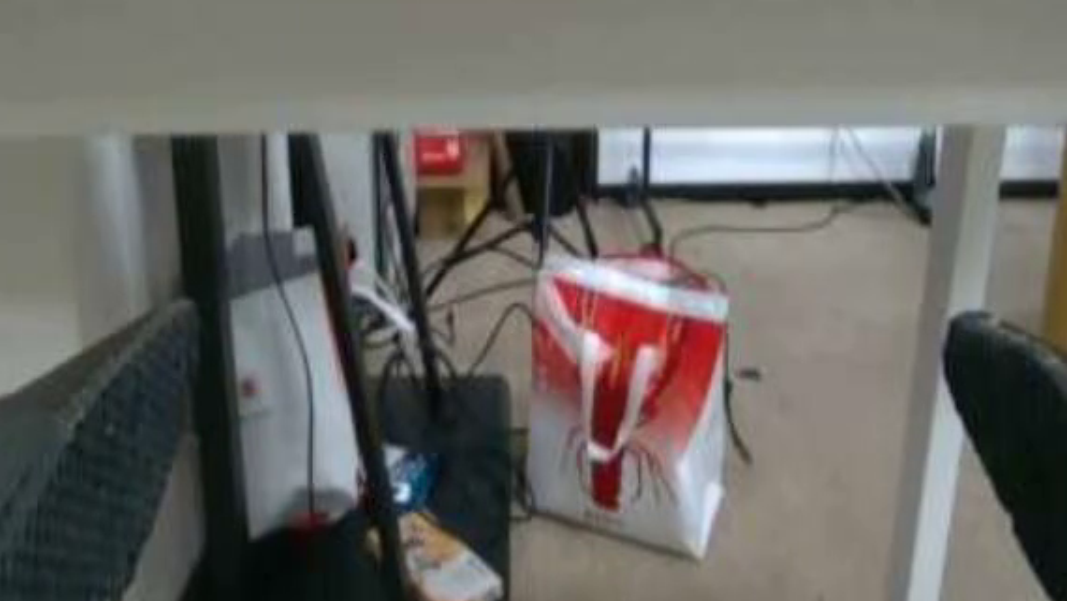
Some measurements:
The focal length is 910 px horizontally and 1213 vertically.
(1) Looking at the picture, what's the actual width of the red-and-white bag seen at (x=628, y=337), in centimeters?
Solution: Approx. 29.1 centimeters.
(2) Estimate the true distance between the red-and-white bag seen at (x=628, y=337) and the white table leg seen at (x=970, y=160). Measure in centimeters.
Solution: Approx. 64.0 centimeters.
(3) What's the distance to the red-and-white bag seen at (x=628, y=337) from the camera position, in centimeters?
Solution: Approx. 133.2 centimeters.
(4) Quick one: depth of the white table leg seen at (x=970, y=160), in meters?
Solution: Approx. 0.735 meters.
